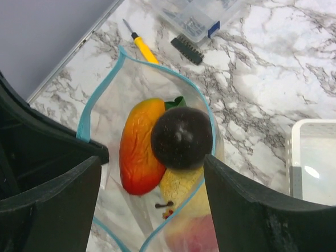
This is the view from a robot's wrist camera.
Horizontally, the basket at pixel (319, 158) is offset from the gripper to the right.
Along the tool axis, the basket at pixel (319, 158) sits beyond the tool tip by 4.5 in.
